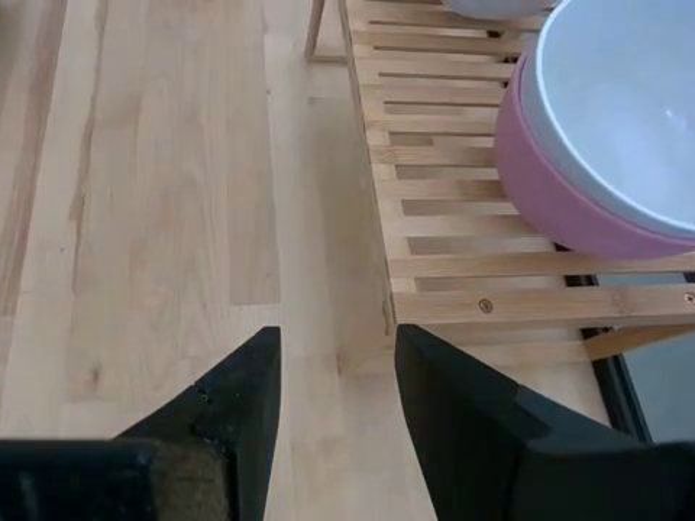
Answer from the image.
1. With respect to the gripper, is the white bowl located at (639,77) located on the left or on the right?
Compared with the jaws, the white bowl located at (639,77) is off to the right.
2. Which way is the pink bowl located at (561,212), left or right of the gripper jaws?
The pink bowl located at (561,212) lies to the gripper's right.
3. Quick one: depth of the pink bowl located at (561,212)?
The pink bowl located at (561,212) lies at roughly 24.2cm from the camera.
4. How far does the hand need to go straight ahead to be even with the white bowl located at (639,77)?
Ignoring sideways offset, the white bowl located at (639,77) is ahead of the fingertips along the tool axis by 20.6cm.
